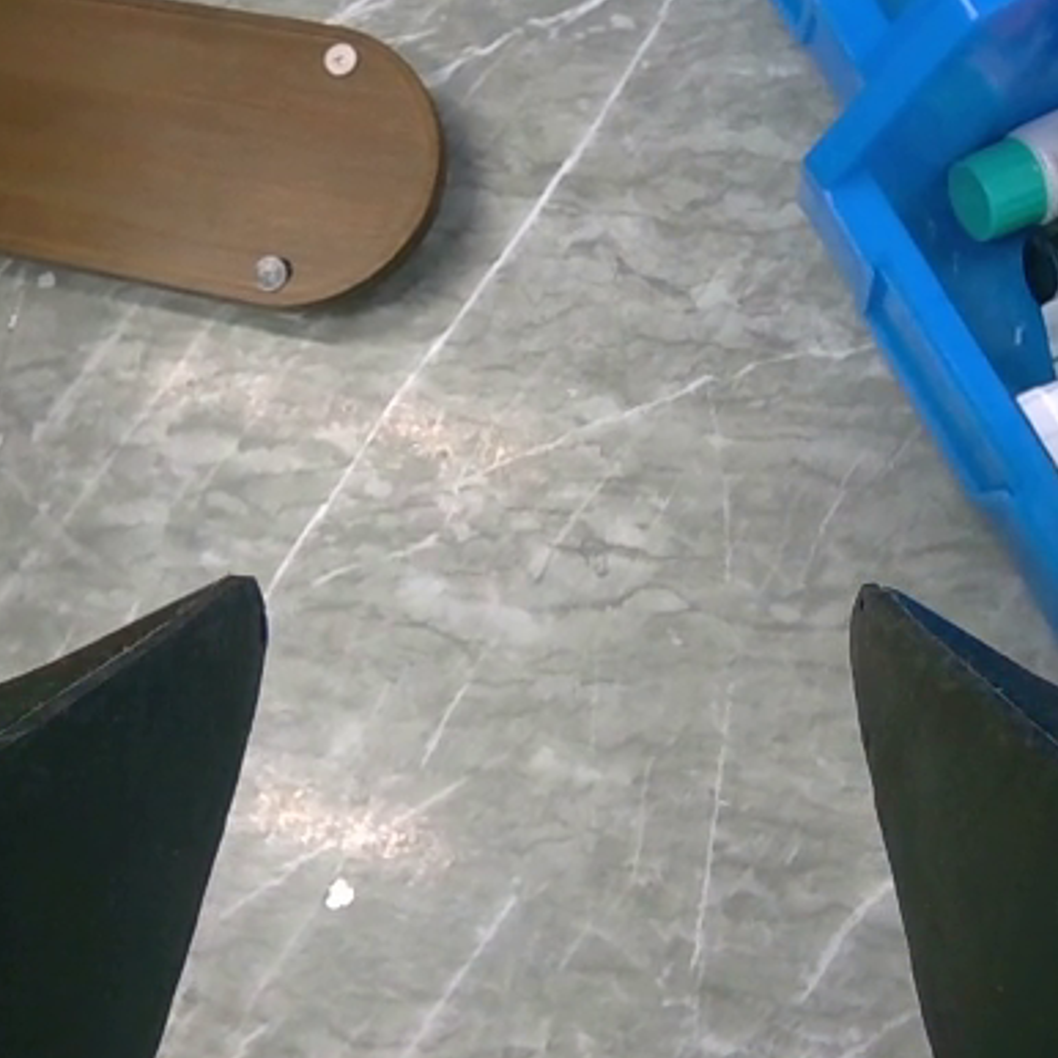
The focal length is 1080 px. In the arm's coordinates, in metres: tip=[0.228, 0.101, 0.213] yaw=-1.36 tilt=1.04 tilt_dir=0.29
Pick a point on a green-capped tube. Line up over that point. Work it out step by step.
Green-capped tube: at (1007, 185)
Going straight down, the gripper lands at: (670, 633)
Gap right in the picture ≈ 0.106 m
Gap up in the picture ≈ 0.134 m
Picture right, in the arm's axes = (cos(yaw), sin(yaw)) = (cos(-1.36), sin(-1.36)) = (0.209, -0.978)
Picture up, in the arm's axes = (-sin(yaw), cos(yaw)) = (0.978, 0.209)
Move = gap right × picture right + gap up × picture up = 0.106 × (0.209, -0.978) + 0.134 × (0.978, 0.209) = (0.153, -0.076) m
New position = tip + move = (0.228, 0.101) + (0.153, -0.076) = (0.381, 0.025) m
Length of the move = √(0.153² + (-0.076)²) = 0.171 m
Already lined up (within 0.02 m)? 0.171 ≥ 0.02, so no
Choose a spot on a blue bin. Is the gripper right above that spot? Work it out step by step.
Blue bin: at (930, 343)
Going straight down, the gripper lands at: (670, 633)
Gap right in the picture ≈ 0.077 m
Gap up in the picture ≈ 0.079 m
Picture right, in the arm's axes = (cos(yaw), sin(yaw)) = (cos(-1.36), sin(-1.36)) = (0.209, -0.978)
Picture up, in the arm's axes = (-sin(yaw), cos(yaw)) = (0.978, 0.209)
Move = gap right × picture right + gap up × picture up = 0.077 × (0.209, -0.978) + 0.079 × (0.978, 0.209) = (0.093, -0.059) m
New position = tip + move = (0.228, 0.101) + (0.093, -0.059) = (0.321, 0.042) m
Length of the move = √(0.093² + (-0.059)²) = 0.110 m
Lined up (within 0.02 m)? 0.110 ≥ 0.02, so no
